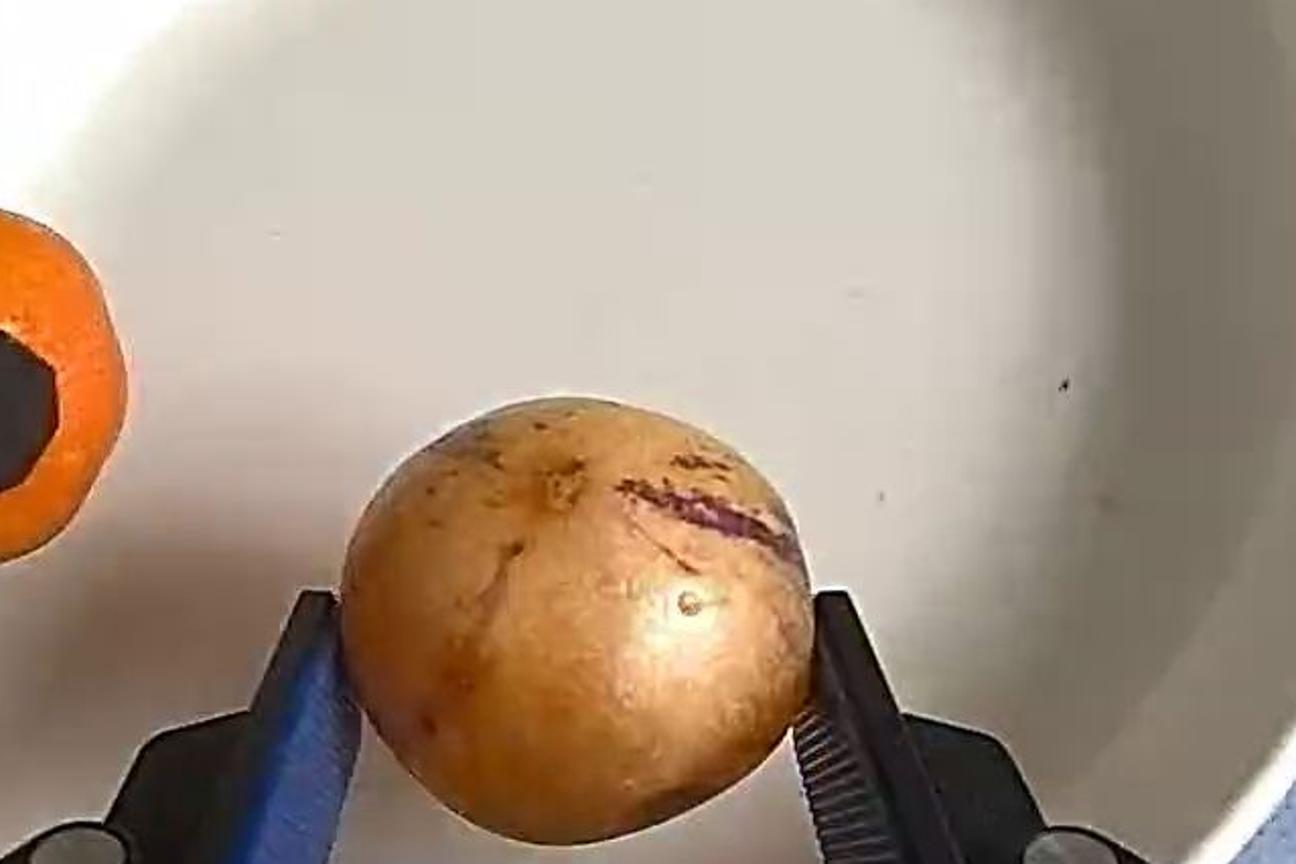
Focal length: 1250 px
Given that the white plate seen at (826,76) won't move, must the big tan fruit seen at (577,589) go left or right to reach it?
right
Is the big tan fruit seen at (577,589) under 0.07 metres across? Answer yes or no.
yes
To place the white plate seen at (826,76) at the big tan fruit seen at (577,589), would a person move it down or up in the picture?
down
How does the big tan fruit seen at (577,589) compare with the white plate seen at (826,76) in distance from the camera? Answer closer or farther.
closer
